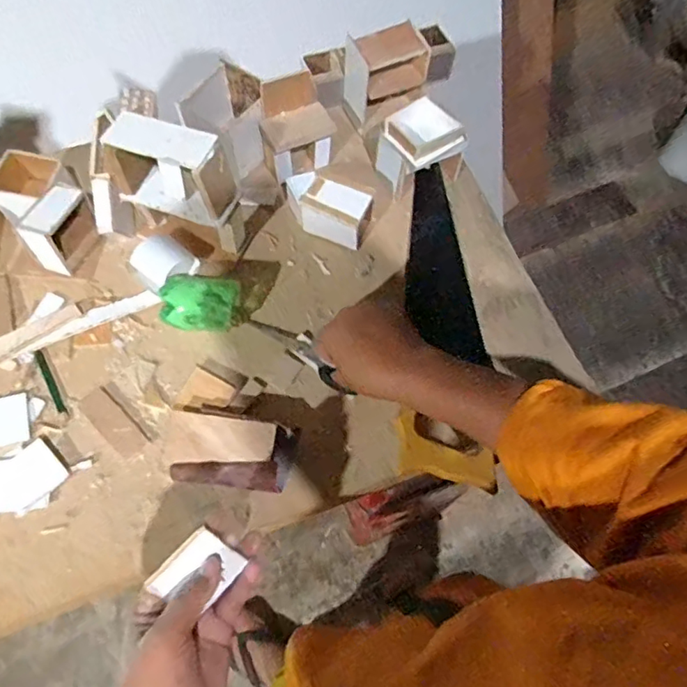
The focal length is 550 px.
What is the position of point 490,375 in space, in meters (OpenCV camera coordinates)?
(0.118, 0.026, 0.446)

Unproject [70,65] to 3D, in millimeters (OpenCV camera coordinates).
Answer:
(-499, -508, 1014)

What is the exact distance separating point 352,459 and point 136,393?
0.233m

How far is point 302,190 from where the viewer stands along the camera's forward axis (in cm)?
62.5

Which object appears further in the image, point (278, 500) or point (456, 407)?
point (278, 500)

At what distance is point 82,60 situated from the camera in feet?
3.345

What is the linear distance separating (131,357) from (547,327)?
455 millimetres

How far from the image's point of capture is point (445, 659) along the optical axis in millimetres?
336

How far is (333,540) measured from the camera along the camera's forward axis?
1.306 meters

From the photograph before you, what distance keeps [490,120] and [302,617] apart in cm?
125.4

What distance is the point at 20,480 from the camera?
1.732 feet

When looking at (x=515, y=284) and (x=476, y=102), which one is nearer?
(x=515, y=284)

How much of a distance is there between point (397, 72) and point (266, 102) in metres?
0.174

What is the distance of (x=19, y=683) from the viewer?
47.27 inches

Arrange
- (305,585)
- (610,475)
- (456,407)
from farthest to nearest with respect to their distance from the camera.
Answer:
(305,585) > (456,407) > (610,475)

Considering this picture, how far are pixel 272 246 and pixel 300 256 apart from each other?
0.037 m

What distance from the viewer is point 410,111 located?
2.054 ft

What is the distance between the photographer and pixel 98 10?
1002 millimetres

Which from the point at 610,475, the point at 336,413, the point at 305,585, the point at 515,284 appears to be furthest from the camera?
the point at 305,585

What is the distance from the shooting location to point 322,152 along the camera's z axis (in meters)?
0.704

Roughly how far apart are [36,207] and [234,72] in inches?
10.98

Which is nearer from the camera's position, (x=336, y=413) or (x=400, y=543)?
(x=336, y=413)

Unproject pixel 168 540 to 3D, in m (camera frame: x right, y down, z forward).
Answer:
(-0.163, 0.184, 0.519)
